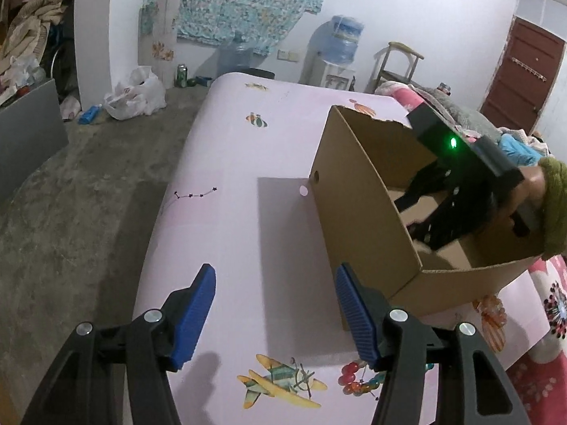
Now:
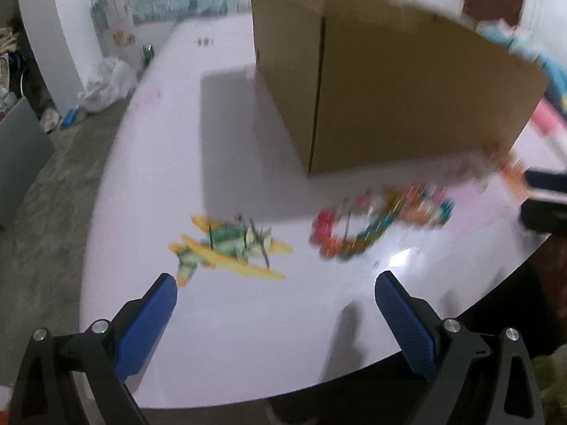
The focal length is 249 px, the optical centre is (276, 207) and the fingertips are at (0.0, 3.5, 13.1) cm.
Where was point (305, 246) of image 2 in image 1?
[336, 385]
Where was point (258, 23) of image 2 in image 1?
[324, 148]
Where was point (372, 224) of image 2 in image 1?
[379, 375]
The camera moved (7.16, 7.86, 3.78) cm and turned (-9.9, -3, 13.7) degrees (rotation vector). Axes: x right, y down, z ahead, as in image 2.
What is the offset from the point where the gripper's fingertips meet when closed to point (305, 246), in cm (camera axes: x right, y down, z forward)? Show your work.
Match in image 1: (336, 385)
Lens distortion: too large to triangulate
Depth by eye ≈ 14.2 cm
Right of the camera = (x - centre x) × depth / focal length = (305 - 276) × 14.2 / 249 = 1.7 cm
Down from the camera = (y - centre y) × depth / focal length = (246 - 207) × 14.2 / 249 = 2.2 cm
Offset = (right, down, depth) - fingertips = (1.7, 2.2, 14.2) - (0.0, 3.5, 13.1) = (1.7, -1.3, 1.1) cm
Between the fingers? maybe
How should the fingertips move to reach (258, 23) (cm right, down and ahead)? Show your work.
Match in image 1: (324, 148)
Lens distortion: too large to triangulate
Depth by eye ≈ 21.0 cm
Right of the camera ≈ -1.9 cm
Down from the camera ≈ -19.4 cm
Offset = (right, down, depth) - fingertips = (-1.9, -19.4, 21.0) - (0.0, 3.5, 13.1) = (-1.9, -22.9, 7.9) cm
Between the fingers? no
